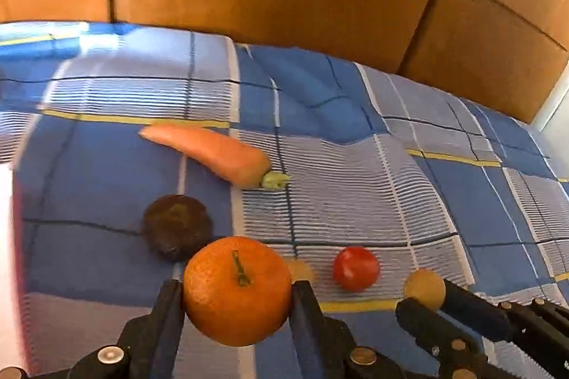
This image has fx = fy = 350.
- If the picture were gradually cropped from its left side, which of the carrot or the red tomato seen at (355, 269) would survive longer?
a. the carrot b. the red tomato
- b.
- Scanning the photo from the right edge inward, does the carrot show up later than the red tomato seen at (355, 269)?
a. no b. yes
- b.
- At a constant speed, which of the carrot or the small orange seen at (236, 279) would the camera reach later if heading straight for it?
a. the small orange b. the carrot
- b.
